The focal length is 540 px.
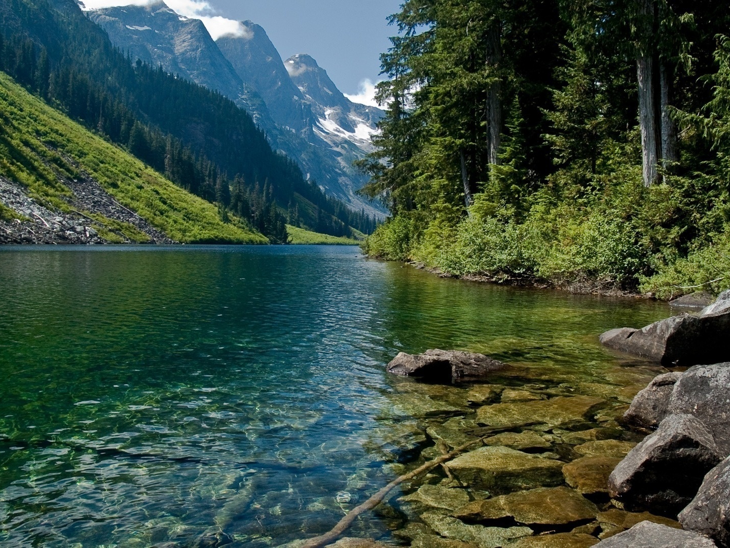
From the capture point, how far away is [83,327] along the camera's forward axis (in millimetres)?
15740

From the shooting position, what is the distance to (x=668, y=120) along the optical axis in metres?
24.1

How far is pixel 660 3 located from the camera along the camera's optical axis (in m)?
23.2

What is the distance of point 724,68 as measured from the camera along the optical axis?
21004mm

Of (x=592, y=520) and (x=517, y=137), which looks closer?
(x=592, y=520)

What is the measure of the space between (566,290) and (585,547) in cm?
2355

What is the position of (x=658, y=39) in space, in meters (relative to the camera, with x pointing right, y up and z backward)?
(12.91, 10.29, -23.24)

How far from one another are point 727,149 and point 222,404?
21.9m

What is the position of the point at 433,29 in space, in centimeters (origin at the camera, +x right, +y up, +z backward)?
(549, 1961, -4300)

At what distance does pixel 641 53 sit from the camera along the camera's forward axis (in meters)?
23.9

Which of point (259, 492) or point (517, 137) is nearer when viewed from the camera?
point (259, 492)

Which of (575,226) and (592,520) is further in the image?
(575,226)

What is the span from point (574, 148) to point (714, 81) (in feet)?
26.8

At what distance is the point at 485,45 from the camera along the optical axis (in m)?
35.3

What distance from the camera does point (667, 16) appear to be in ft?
75.0

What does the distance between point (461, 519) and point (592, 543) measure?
48.7 inches

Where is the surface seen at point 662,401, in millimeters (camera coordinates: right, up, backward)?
(4335, -1852, -7695)

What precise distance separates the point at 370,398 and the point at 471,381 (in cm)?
224

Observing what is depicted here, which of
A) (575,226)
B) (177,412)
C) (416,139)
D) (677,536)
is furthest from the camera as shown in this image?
(416,139)

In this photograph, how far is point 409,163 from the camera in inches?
2014

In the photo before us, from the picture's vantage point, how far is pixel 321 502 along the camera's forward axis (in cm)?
578

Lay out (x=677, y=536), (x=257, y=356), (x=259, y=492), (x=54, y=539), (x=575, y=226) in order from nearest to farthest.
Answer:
1. (x=677, y=536)
2. (x=54, y=539)
3. (x=259, y=492)
4. (x=257, y=356)
5. (x=575, y=226)

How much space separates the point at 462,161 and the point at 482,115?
3687 mm
